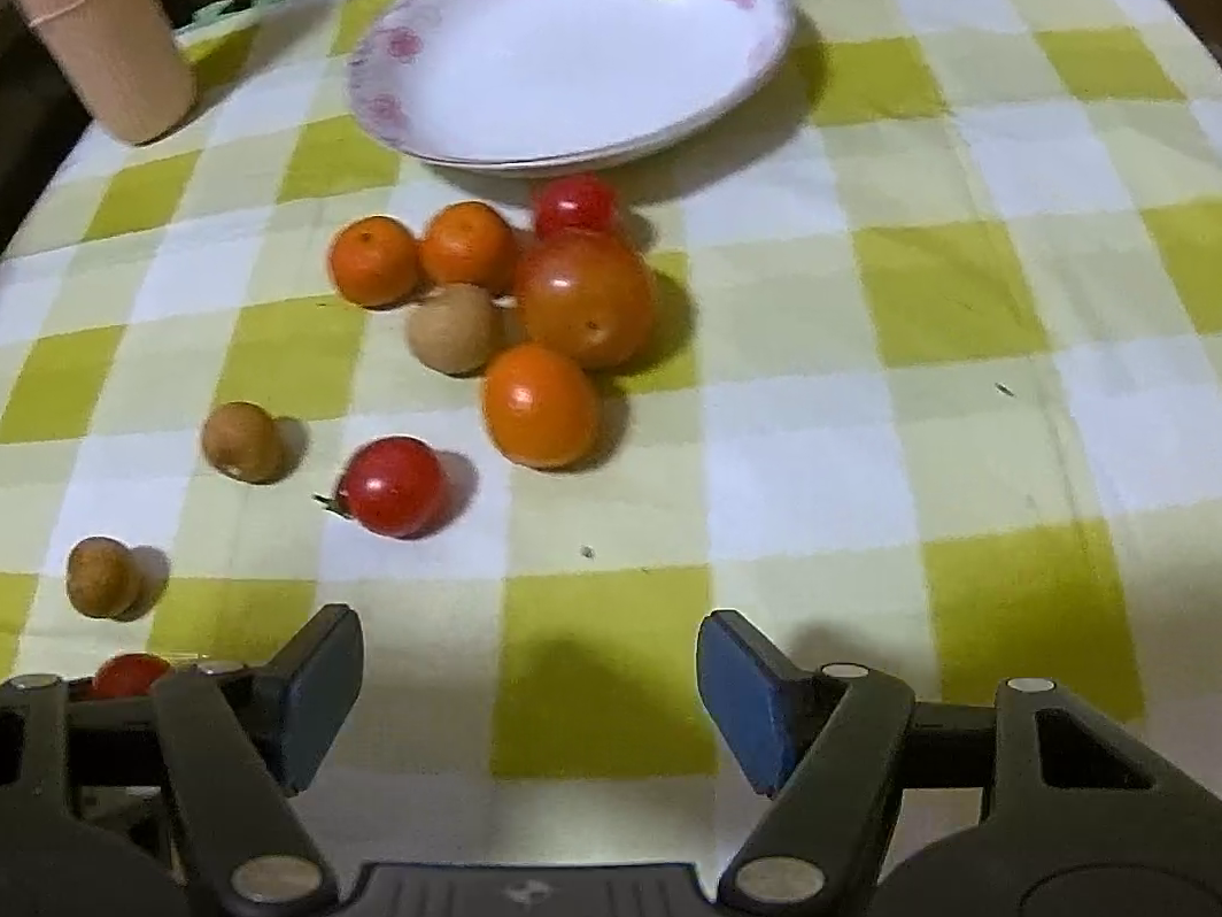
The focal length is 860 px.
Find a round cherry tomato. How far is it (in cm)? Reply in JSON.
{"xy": [393, 486], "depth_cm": 23.1}
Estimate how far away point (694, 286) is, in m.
0.27
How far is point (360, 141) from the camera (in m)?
0.35
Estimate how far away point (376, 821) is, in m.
0.20
